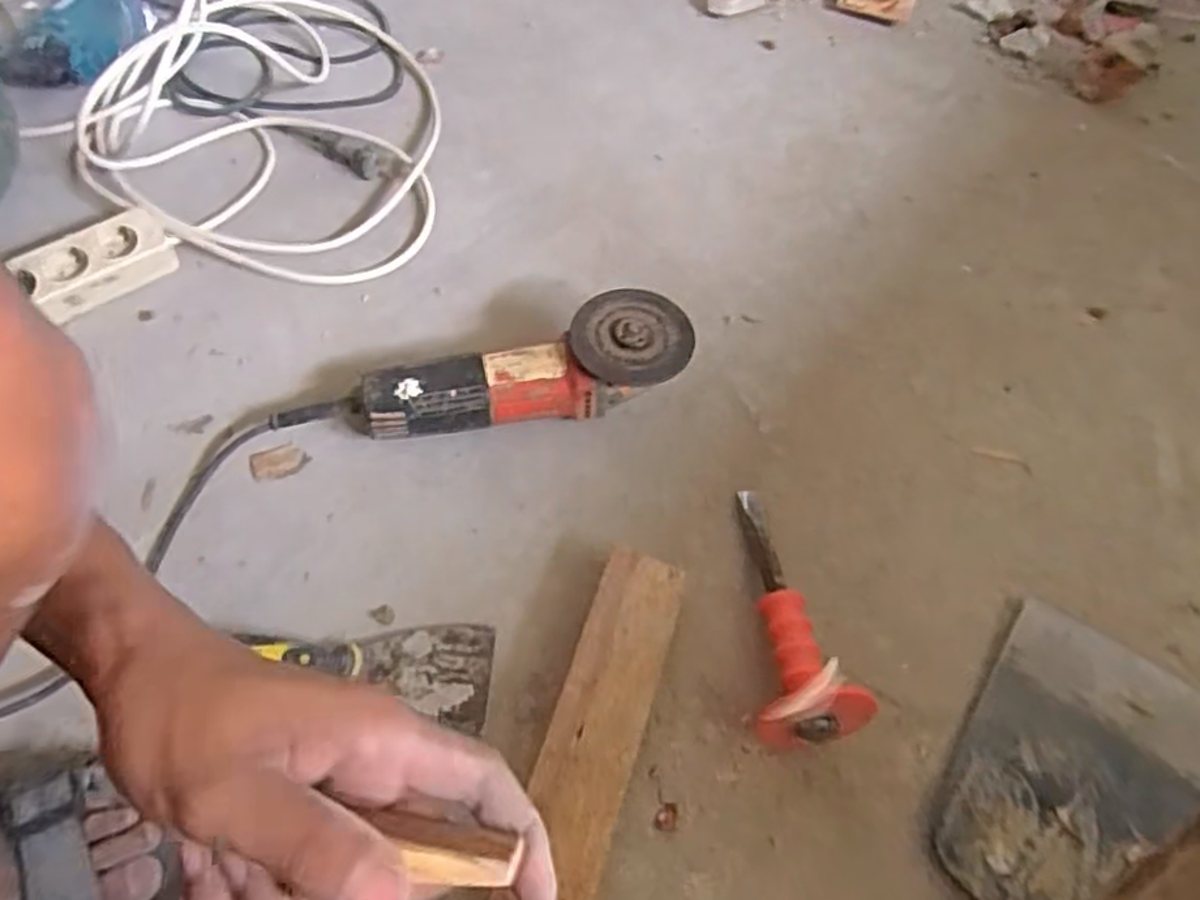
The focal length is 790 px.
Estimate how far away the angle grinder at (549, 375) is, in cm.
66.7
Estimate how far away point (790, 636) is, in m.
0.534
